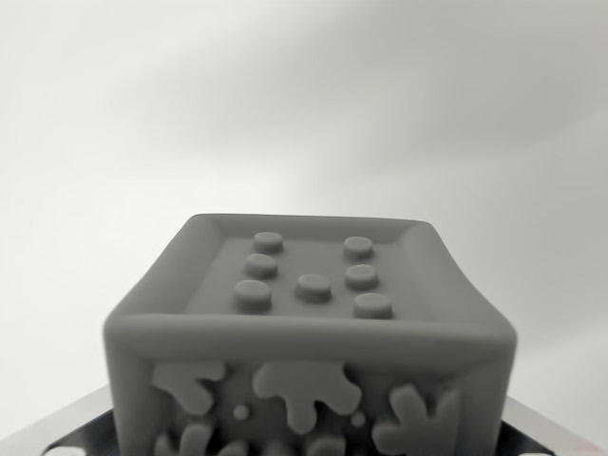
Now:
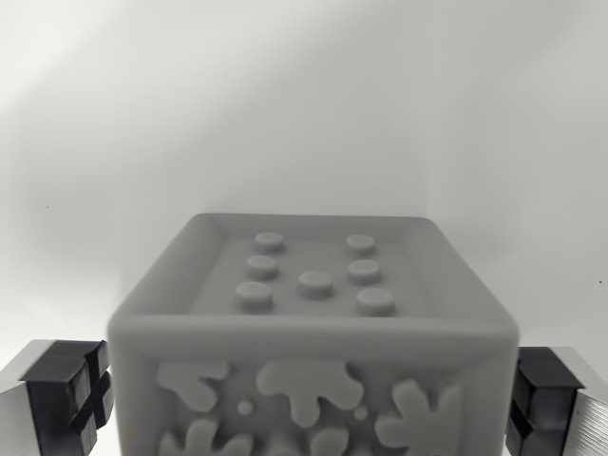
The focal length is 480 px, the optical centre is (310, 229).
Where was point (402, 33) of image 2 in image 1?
[265, 135]
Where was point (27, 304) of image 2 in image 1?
[83, 226]
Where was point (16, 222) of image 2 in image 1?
[86, 188]
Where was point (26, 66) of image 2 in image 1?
[104, 122]
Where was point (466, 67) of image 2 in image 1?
[291, 152]
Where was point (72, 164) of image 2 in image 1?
[117, 166]
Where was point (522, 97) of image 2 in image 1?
[313, 168]
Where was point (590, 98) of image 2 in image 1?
[341, 172]
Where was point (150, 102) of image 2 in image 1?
[155, 145]
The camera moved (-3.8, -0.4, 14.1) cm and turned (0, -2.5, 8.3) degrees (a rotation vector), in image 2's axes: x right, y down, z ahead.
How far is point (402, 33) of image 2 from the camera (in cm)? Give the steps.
Same point in image 1: (265, 135)
Lens distortion: small
With the camera's turn undone = (265, 135) rotated by (0, 2.5, -8.3) degrees = (273, 141)
Shift in x = 273 - 402 = -129 px
Pixels from centre = 273 - 310 = -37 px
Depth = (focal length × move right - pixels from centre × move ahead) / shift = (480 × (-3.8) - (-37) × 14.1) / (-129) = (-1824 - (-521.7)) / (-129) = -1302.3 / (-129) = 10.1 cm
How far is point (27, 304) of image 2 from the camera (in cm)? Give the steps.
Same point in image 1: (83, 226)
Lens distortion: small
With the camera's turn undone = (83, 226) rotated by (0, 2.5, -8.3) degrees = (110, 257)
Shift in x = 110 - 27 = 83 px
Pixels from centre = 110 - 310 = -200 px
Depth = (focal length × move right - pixels from centre × move ahead) / shift = (480 × (-3.8) - (-200) × 14.1) / 83 = (-1824 - (-2820)) / 83 = 996 / 83 = 12.0 cm
